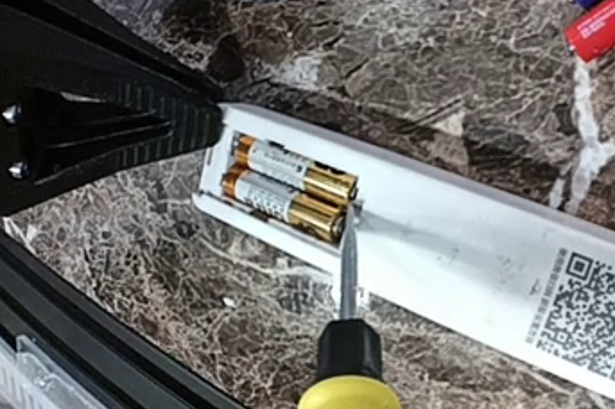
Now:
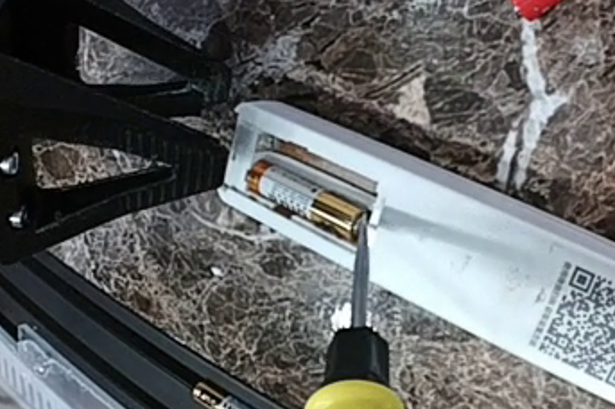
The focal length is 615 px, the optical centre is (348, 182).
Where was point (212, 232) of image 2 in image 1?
[224, 261]
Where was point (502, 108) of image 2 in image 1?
[550, 154]
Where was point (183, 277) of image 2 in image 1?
[193, 304]
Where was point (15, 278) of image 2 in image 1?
[12, 288]
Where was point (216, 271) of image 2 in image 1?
[228, 302]
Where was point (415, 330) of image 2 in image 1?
[444, 377]
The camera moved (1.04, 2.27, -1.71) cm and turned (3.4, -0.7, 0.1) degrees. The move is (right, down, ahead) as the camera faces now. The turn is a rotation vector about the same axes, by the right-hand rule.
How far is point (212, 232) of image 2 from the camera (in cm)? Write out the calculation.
Same point in image 1: (224, 261)
Lens distortion: small
With the camera's turn undone = (224, 261) rotated by (-3.4, 0.7, -0.1) degrees = (231, 298)
Shift in y = 298 − 232 = 66 px
Pixels from centre = 298 − 182 = 116 px
Depth = (focal length × move down − pixels from centre × move ahead) ÷ shift = (615 × 2.27 − 116 × (-1.71)) ÷ 66 = (1396.05 − (-198.36)) ÷ 66 = 1594.41 ÷ 66 = 24.2 cm
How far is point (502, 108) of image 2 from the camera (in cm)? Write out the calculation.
Same point in image 1: (550, 154)
Lens distortion: too large to triangulate
Depth ≈ 17.1 cm
